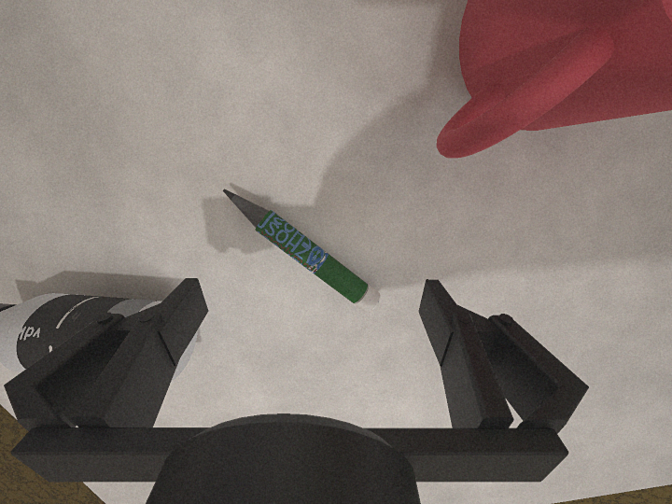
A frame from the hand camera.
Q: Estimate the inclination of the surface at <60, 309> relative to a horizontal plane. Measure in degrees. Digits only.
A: 73
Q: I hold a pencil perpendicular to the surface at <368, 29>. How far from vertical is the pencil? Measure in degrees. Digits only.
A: 0
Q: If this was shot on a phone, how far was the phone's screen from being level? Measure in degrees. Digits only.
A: 20
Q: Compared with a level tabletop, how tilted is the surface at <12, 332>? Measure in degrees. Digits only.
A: 36
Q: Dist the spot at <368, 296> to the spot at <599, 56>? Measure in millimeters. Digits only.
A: 127
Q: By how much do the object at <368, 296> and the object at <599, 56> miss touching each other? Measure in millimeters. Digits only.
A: 79
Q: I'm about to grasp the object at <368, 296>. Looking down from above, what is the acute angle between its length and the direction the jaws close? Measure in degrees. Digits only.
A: 38
